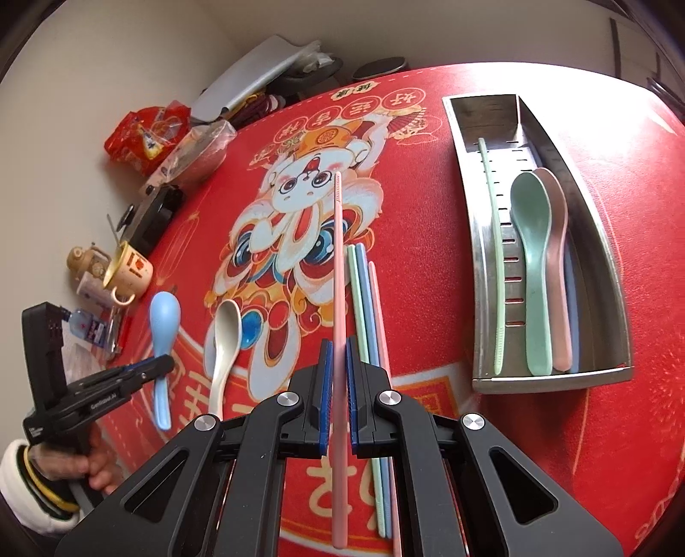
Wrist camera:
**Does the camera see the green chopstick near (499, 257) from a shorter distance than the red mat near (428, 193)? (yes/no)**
yes

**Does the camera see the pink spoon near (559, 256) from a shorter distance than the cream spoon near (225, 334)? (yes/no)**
yes

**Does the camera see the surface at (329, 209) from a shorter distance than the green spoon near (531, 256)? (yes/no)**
no

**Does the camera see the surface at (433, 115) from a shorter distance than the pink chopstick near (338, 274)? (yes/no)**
no

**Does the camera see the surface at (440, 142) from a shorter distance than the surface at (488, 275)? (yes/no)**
no

